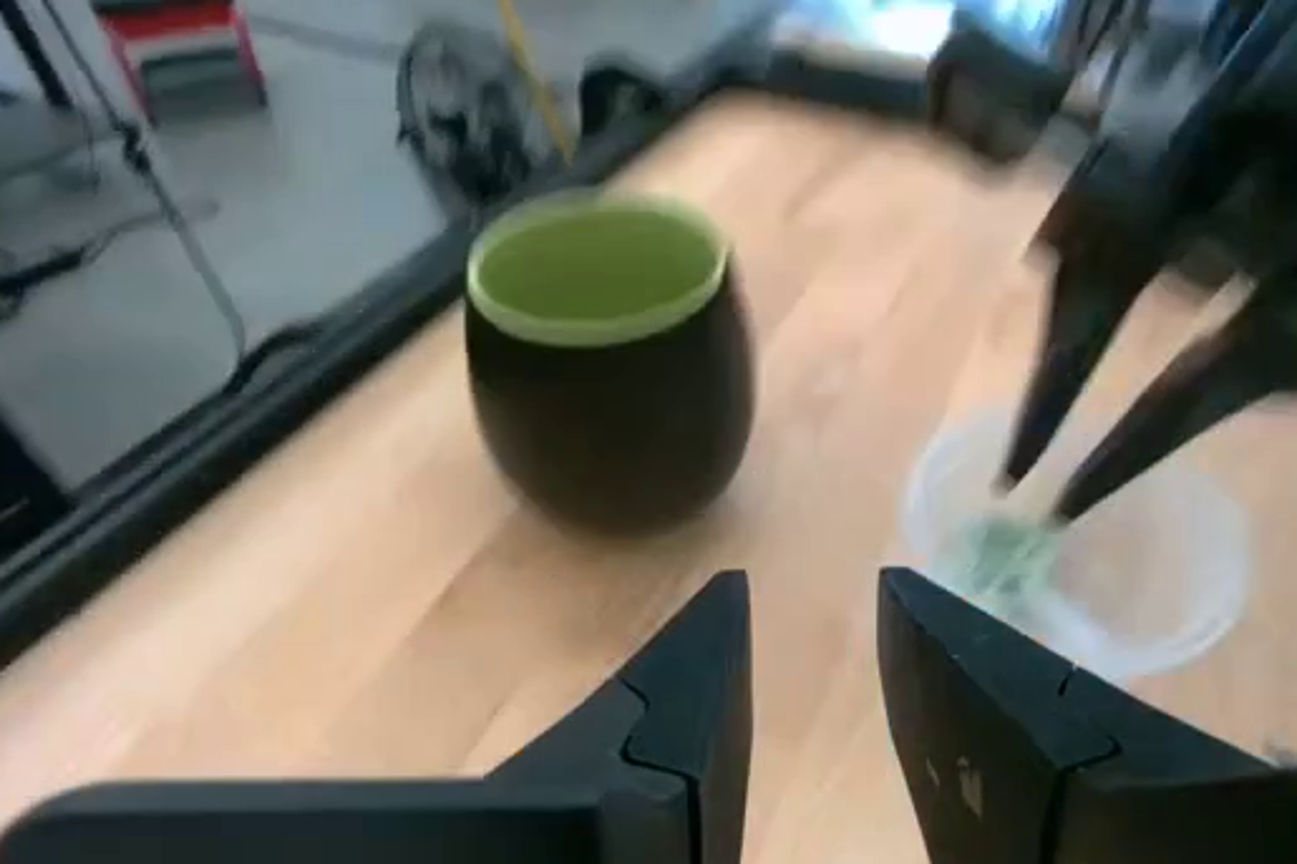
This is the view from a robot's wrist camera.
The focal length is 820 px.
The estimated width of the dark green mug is 95 mm.
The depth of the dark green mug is 245 mm.
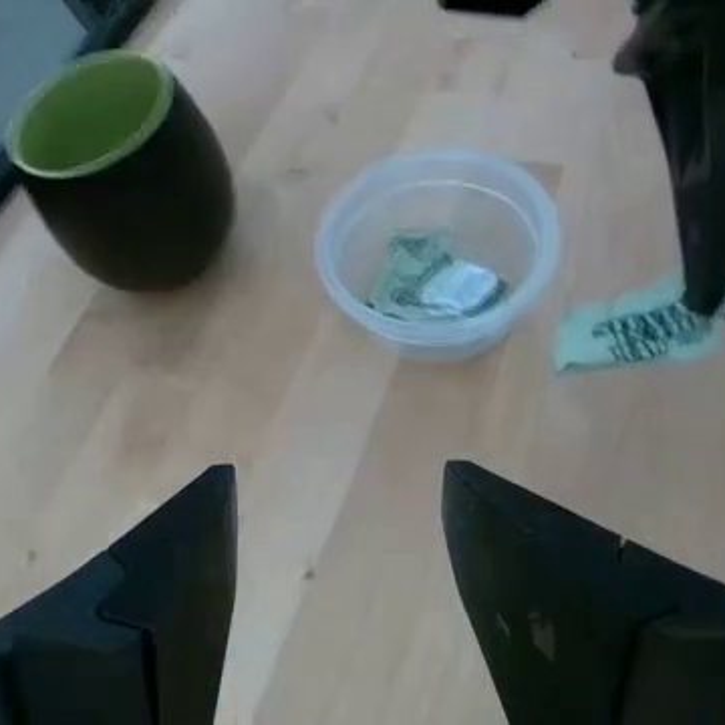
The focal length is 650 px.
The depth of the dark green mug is 292 mm.
